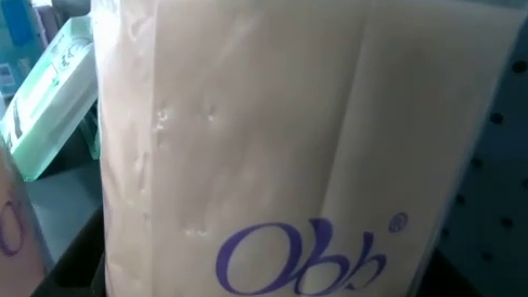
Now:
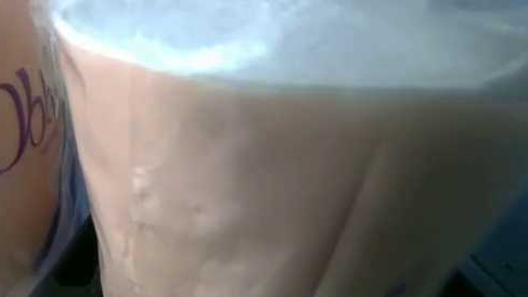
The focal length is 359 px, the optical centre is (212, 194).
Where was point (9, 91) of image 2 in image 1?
[10, 206]
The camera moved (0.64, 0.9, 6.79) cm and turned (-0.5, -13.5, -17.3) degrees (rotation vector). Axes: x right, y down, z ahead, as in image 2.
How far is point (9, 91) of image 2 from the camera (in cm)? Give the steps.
Match in image 1: (10, 206)
Lens distortion: small
With the camera's turn undone = (10, 206) rotated by (0.5, 13.5, 17.3) degrees = (114, 159)
Parallax in x = 114 - 9 = 105 px
Pixels from centre = 114 - 212 = -98 px
Depth = (focal length * move right - pixels from centre * move ahead) / parallax = (359 * 0.64 - (-98) * 6.79) / 105 = (229.76 - (-665.42)) / 105 = 895.18 / 105 = 8.5 cm
